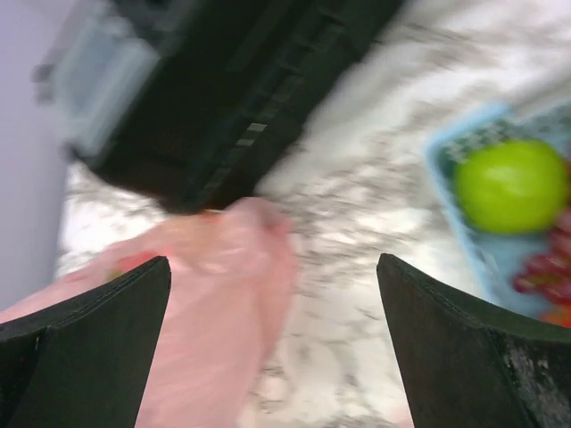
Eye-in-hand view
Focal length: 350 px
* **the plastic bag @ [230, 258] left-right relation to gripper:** left
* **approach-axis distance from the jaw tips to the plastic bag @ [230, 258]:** 99 millimetres
